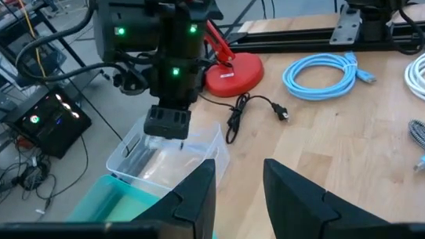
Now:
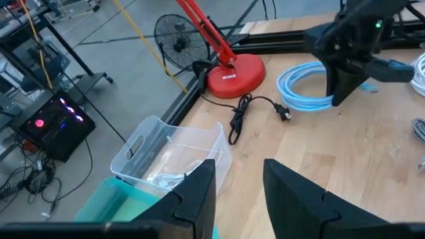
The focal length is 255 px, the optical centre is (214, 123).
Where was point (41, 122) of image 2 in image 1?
[36, 118]
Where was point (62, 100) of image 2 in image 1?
[58, 96]
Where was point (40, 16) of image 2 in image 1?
[36, 11]
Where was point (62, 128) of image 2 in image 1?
[57, 125]
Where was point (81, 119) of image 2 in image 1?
[77, 116]
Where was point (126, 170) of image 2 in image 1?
[122, 168]
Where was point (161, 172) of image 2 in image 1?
[157, 171]
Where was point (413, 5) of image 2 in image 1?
[409, 7]
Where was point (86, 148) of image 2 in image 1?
[82, 145]
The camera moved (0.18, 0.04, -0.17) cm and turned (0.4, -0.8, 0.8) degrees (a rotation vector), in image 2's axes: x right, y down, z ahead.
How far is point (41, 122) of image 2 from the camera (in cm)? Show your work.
In image 1: (36, 118)
Lens distortion: small
Corrected for the turn = (36, 118) rotated by (-0.4, 0.8, -0.8) degrees = (41, 122)
Shift in x = 41 − 41 = 0 px, too small to triangulate
Depth ≈ 231.8 cm
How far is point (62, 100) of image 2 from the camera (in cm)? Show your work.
In image 1: (58, 96)
Lens distortion: small
Corrected for the turn = (58, 96) rotated by (-0.4, 0.8, -0.8) degrees = (63, 100)
Shift in x = 63 − 62 = 1 px, too small to triangulate
Depth ≈ 246.0 cm
